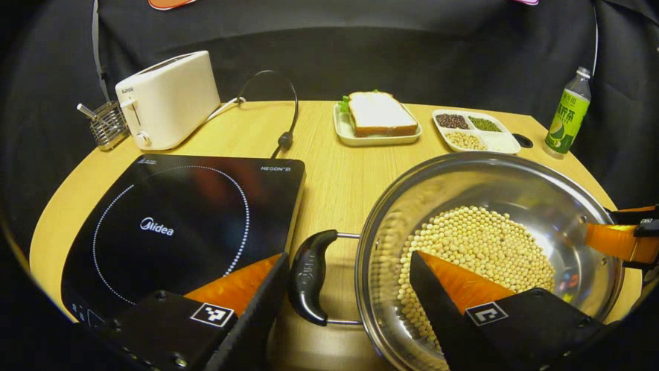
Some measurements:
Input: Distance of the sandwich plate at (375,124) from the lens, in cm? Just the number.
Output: 34.4
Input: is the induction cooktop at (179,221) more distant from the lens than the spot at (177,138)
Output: No
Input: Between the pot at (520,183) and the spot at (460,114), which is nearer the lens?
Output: pot at (520,183)
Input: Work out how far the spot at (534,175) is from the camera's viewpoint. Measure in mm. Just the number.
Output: 186
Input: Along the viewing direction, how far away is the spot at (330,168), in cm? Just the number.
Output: 31.9
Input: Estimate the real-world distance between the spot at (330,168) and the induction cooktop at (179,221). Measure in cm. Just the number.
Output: 20.4
